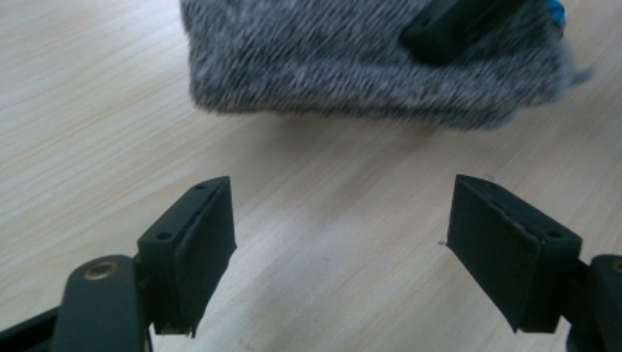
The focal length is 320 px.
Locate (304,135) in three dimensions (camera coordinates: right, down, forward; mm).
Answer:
(-4, -23, 182)

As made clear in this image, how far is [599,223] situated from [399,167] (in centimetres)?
10.5

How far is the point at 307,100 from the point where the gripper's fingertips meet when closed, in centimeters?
3.8

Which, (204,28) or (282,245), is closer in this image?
(204,28)

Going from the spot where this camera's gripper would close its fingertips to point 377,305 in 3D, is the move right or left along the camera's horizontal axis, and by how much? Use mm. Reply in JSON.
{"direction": "right", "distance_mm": 20}

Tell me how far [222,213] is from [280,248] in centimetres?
6.7

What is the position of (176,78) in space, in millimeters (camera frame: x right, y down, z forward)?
(-84, -61, 198)

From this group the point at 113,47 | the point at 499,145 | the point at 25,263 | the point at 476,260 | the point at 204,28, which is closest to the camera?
the point at 476,260

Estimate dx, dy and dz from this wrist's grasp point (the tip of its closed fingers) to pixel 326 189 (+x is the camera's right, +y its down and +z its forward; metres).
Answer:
(-0.002, 0.000, 0.052)

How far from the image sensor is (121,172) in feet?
0.54

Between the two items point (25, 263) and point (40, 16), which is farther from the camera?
point (40, 16)

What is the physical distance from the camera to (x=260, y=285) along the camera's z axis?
142mm

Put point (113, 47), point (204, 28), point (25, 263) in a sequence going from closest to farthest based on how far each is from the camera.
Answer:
point (204, 28)
point (25, 263)
point (113, 47)

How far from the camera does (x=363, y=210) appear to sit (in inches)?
6.36

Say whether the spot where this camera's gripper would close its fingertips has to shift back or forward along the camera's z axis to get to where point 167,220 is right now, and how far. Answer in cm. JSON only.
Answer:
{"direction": "back", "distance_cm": 4.0}

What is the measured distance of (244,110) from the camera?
121 millimetres

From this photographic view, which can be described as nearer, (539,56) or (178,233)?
(178,233)

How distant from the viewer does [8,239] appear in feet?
0.48

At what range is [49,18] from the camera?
0.22 metres

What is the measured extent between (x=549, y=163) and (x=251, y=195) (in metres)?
0.17

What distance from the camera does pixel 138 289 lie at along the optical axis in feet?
0.20

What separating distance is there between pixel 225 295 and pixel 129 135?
0.10m

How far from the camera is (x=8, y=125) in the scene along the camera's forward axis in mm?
176

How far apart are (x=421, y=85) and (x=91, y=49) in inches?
8.26

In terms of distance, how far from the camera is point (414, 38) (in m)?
0.12

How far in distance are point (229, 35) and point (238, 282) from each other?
0.10m

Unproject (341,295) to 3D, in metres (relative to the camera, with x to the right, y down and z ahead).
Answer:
(0.013, 0.053, 0.142)
